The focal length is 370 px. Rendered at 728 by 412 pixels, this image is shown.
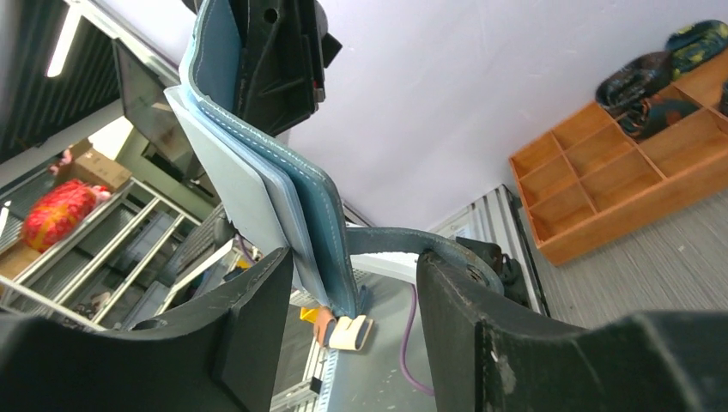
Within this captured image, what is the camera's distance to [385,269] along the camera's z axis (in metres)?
0.506

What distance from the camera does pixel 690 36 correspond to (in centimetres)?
53.9

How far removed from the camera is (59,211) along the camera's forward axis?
3.149m

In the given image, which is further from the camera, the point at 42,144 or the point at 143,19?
the point at 42,144

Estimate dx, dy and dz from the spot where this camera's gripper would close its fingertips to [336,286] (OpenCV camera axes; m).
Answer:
(-0.005, 0.010, -0.011)

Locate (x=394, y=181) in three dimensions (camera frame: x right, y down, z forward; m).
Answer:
(0.076, -0.063, 0.808)

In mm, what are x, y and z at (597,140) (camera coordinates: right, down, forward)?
(376, -111, 582)

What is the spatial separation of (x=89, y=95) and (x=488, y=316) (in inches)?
194.72

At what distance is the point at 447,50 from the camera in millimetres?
626

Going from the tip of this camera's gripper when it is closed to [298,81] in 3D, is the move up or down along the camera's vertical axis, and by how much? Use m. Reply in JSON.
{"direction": "up", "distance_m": 0.098}

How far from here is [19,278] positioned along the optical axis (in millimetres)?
2898

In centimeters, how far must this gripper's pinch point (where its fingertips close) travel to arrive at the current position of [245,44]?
12.9

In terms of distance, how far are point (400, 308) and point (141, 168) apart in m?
4.147

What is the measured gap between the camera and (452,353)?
0.092m

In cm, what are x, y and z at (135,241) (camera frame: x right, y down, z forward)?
(-225.7, 31.2, 371.3)

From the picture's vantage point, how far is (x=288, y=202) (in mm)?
120

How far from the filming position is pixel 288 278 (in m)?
0.136

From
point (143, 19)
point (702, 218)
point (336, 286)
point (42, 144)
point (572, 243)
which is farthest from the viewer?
point (42, 144)

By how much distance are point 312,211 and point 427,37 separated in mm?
587

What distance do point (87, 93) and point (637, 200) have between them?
4812 mm

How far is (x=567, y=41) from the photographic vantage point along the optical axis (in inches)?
23.32

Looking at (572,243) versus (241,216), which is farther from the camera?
(572,243)

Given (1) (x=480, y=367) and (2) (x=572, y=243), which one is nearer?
(1) (x=480, y=367)

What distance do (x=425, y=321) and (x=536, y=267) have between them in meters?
0.508

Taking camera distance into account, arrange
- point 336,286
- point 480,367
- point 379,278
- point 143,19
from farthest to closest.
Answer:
point 379,278, point 143,19, point 336,286, point 480,367

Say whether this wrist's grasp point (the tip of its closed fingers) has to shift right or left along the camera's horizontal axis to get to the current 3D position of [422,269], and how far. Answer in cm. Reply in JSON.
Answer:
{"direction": "right", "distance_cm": 2.6}

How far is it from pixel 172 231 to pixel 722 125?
167.39 inches
